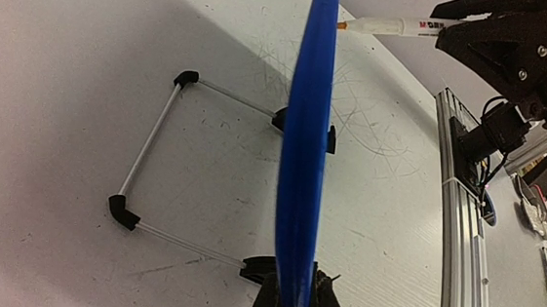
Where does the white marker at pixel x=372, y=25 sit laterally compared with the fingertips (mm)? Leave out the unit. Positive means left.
-35
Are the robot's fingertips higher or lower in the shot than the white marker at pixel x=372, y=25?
Lower.
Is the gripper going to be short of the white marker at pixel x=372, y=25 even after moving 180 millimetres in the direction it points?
No.
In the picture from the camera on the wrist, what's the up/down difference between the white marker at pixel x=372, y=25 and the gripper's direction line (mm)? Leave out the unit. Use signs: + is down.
-60
